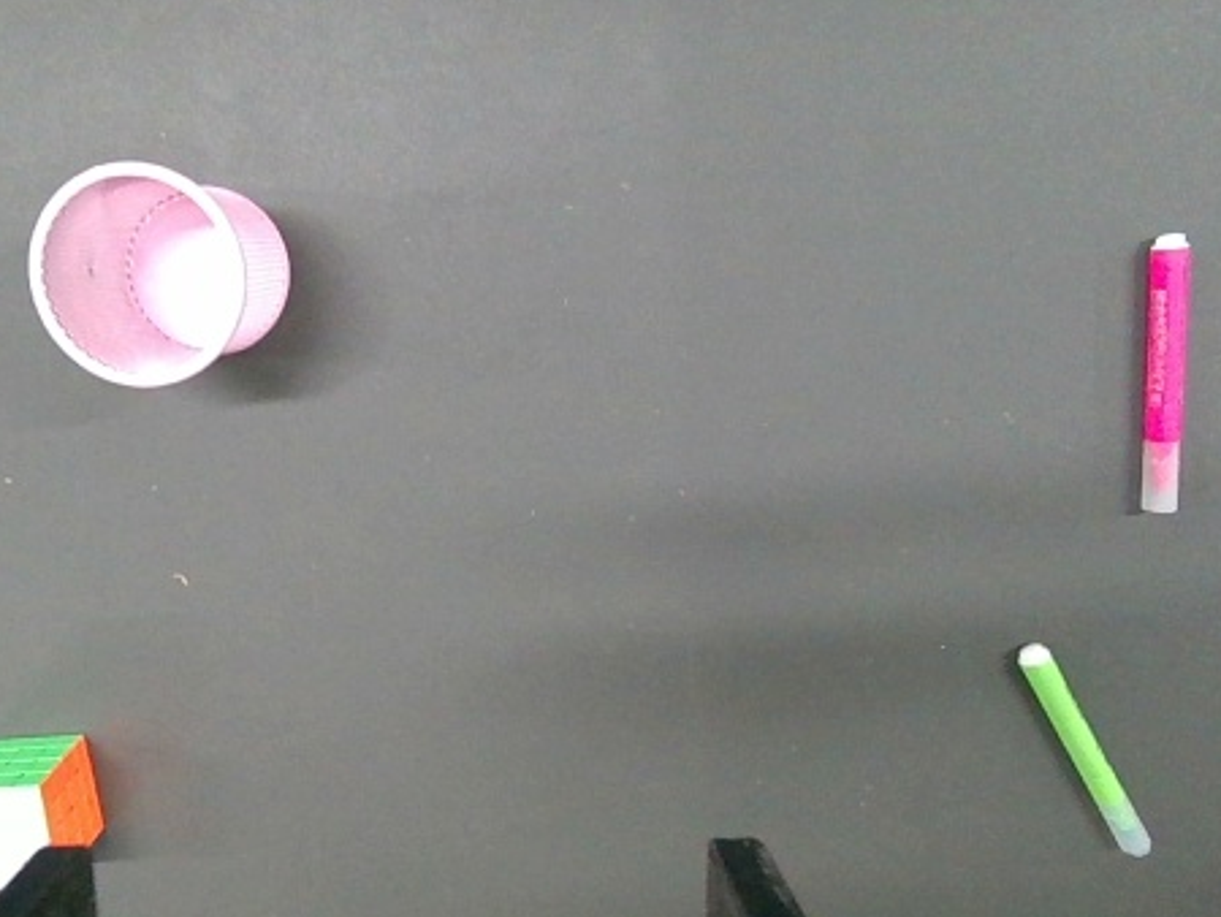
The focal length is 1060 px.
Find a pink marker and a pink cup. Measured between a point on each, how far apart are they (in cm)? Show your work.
Pink marker: pixel (1173, 259), depth ≈ 47.8 cm
Pink cup: pixel (158, 269), depth ≈ 49.9 cm
Difference in the image plane ≈ 47.1 cm
Depth difference = 49.9 - 47.8 = 2.1 cm
Total distance = √(difference in the image plane² + depth difference²) = √(47.1² + 2.1²) = 47.1 cm
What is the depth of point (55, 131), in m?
0.51
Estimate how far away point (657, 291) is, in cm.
50.6
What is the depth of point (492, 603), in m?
0.55
